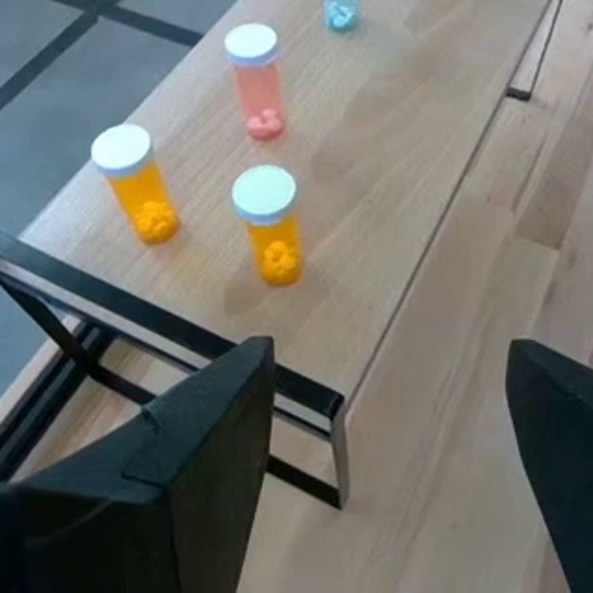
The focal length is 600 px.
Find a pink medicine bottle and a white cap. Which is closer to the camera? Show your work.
Pink medicine bottle: at (251, 41), depth: about 30.2 cm
White cap: at (263, 190), depth: about 25.1 cm
Comparison: 25.1 < 30.2
Answer: white cap
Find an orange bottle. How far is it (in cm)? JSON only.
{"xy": [123, 147], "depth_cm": 26.7}
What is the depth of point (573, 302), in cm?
45.5
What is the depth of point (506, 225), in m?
0.492
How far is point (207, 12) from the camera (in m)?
1.987
